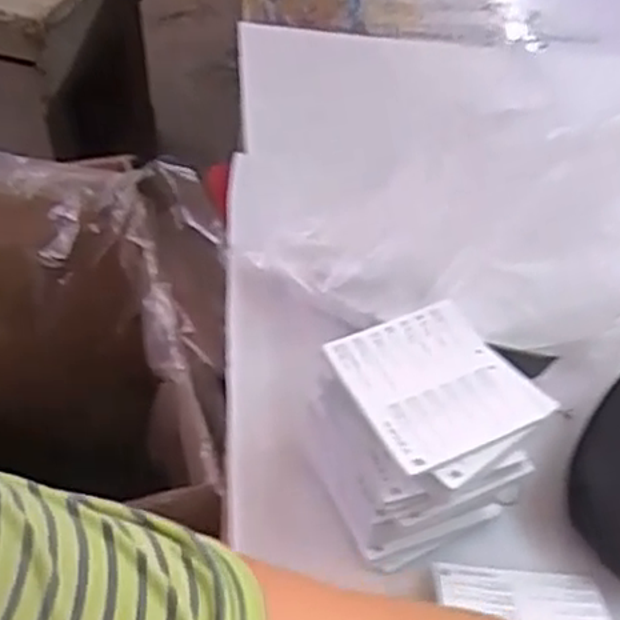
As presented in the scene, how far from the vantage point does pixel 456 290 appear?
0.579 m

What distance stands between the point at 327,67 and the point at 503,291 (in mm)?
560

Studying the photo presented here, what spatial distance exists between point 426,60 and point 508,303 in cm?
52.3

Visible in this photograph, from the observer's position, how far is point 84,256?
99.7cm

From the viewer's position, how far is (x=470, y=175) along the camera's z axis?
0.555m

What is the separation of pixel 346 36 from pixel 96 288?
0.399 meters

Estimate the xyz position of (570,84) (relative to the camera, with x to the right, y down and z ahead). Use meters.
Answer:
(0.310, -0.268, 1.043)

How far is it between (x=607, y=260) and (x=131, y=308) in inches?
25.65

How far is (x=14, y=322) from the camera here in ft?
3.419

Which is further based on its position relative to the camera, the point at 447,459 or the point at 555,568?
the point at 555,568

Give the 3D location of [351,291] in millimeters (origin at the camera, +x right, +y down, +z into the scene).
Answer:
(30, -13, 623)

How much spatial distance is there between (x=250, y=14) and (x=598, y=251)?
1.993ft

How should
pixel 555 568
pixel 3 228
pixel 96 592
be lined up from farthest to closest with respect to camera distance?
pixel 3 228 → pixel 555 568 → pixel 96 592

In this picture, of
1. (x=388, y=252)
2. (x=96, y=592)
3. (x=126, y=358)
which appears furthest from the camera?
(x=126, y=358)

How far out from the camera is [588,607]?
1.666 feet

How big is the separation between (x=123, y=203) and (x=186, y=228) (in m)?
0.085

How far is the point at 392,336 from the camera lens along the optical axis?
0.521 meters

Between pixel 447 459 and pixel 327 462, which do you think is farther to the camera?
pixel 327 462

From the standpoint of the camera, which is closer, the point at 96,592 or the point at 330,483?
the point at 96,592

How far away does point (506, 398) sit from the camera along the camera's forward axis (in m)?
0.498

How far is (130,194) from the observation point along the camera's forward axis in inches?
40.02

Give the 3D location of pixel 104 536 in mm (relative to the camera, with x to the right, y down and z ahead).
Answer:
(-56, 62, 242)

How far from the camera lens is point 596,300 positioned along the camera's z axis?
55.6 centimetres
